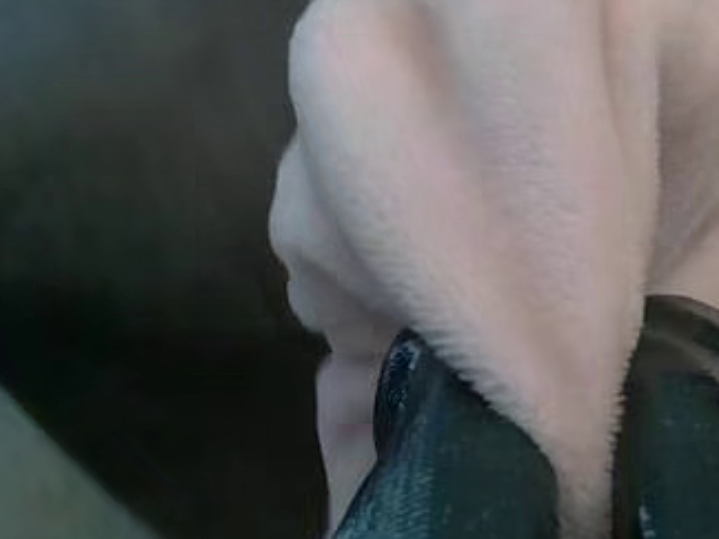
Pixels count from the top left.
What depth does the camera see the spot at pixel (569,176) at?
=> approx. 2.8 inches
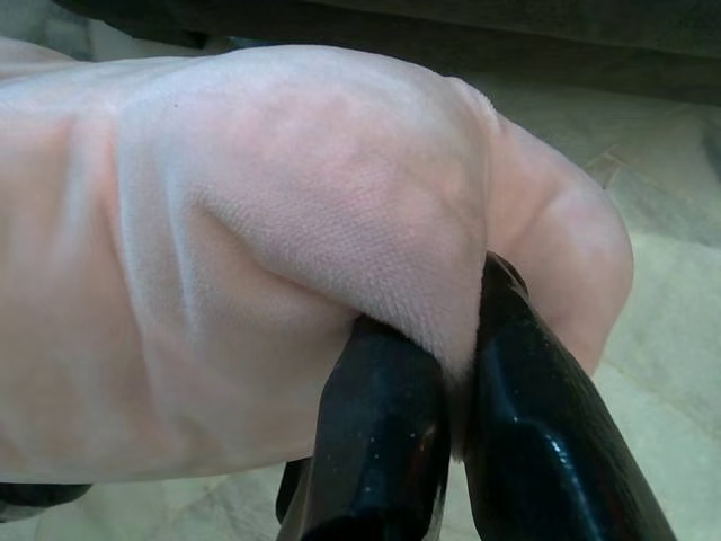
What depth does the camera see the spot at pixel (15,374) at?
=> approx. 4.0 inches
